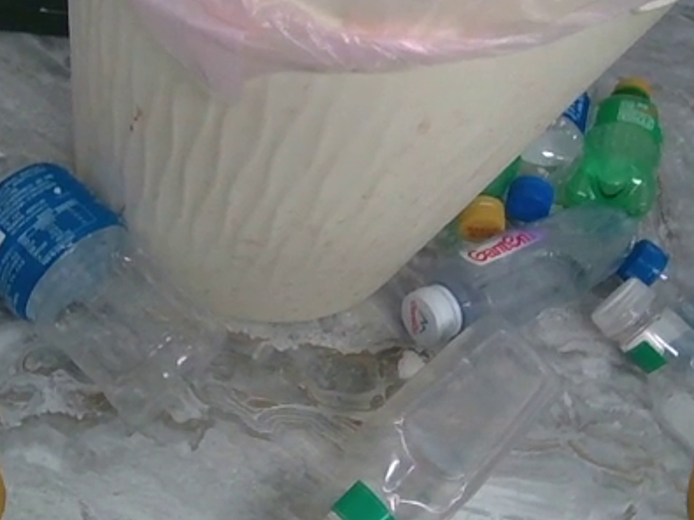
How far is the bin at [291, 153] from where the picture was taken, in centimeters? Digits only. 24.6
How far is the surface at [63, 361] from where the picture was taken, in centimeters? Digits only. 33.4
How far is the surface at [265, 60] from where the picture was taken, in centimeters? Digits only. 20.2
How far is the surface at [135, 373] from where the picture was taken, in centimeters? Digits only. 34.3
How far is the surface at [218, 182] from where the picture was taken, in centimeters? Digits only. 27.3
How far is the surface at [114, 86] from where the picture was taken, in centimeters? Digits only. 26.6
